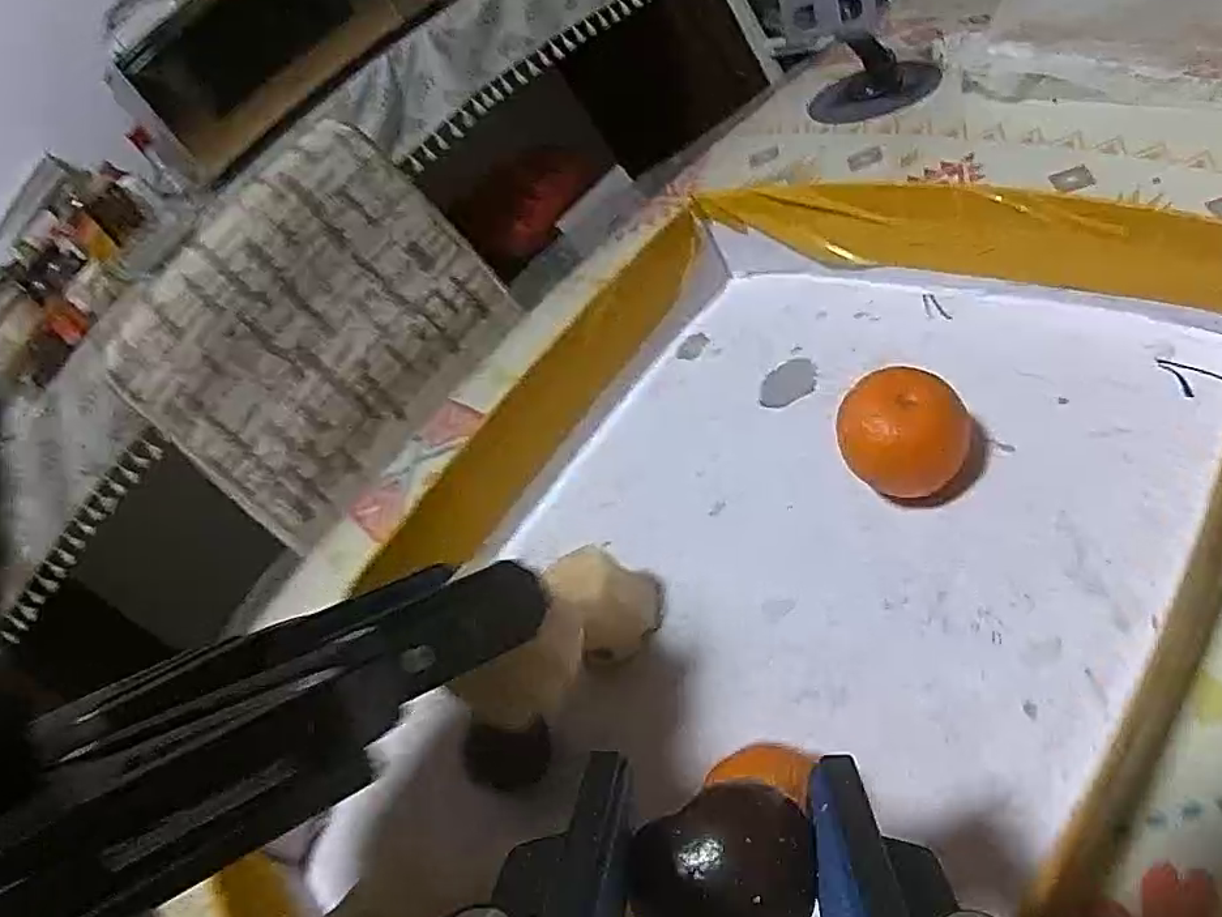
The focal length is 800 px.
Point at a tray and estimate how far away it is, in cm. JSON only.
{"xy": [996, 648], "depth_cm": 18.7}
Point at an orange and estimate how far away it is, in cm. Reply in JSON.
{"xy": [902, 425], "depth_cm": 20.4}
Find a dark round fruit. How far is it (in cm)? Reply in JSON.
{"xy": [721, 878], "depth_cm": 10.2}
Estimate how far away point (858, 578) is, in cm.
21.7
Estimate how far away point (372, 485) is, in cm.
38.6
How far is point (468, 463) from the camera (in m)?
0.277
